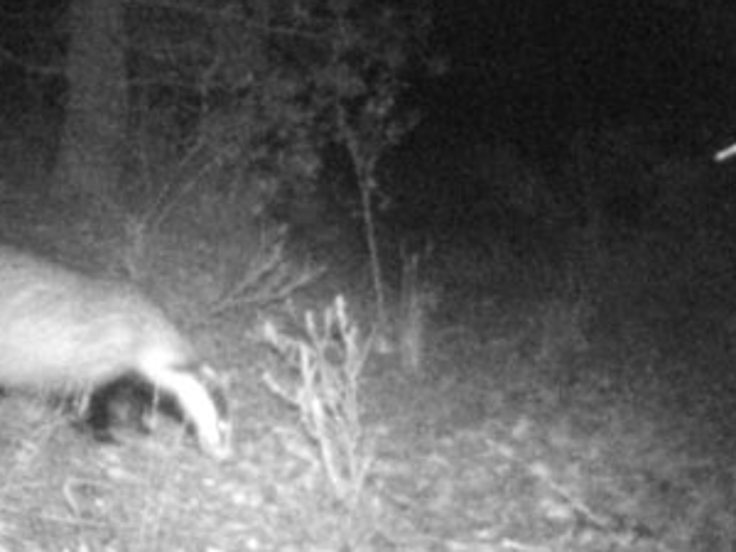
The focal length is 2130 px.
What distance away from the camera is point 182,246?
26.8ft

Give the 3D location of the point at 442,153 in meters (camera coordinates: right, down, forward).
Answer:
(0.43, -0.70, 12.14)

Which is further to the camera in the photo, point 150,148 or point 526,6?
point 526,6

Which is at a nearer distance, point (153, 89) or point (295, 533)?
point (295, 533)

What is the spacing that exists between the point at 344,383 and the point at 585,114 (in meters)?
5.97

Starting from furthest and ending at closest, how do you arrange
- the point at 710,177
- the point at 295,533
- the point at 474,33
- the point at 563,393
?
the point at 474,33 → the point at 710,177 → the point at 563,393 → the point at 295,533

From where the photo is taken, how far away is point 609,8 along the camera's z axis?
41.9 ft

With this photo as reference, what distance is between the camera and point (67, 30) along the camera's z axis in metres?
8.64

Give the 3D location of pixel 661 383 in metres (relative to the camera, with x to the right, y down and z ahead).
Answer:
(1.08, 0.39, 7.92)

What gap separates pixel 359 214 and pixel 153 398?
2.94 m

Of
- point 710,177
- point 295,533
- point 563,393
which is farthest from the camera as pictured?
point 710,177

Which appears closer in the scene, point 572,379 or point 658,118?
point 572,379

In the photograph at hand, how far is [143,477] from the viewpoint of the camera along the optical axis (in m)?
6.20

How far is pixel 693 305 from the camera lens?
29.2ft

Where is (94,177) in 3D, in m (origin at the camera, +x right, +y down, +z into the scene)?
(-1.10, -0.39, 8.49)

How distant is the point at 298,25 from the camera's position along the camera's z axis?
8.04 m

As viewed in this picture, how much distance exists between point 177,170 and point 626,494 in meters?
2.56

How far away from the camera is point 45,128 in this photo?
935 cm

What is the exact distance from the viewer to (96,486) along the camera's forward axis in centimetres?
591

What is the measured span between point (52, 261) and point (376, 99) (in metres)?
1.57

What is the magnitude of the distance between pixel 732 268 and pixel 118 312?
3.60 meters

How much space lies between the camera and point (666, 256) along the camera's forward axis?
31.4 feet

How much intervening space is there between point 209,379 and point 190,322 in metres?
0.89
